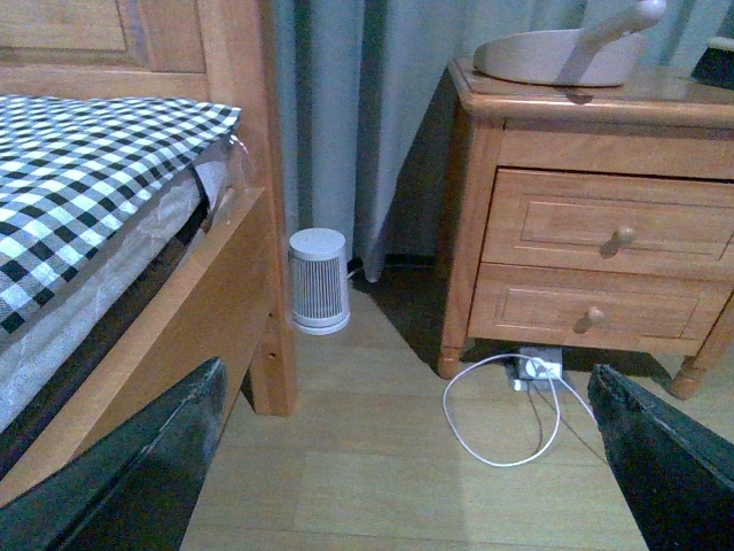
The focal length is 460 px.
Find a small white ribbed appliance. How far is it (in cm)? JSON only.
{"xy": [318, 279], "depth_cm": 89.7}
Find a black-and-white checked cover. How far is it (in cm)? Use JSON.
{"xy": [92, 172], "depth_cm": 28.2}
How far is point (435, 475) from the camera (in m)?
0.690
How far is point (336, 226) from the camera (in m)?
0.992
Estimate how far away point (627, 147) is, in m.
0.581
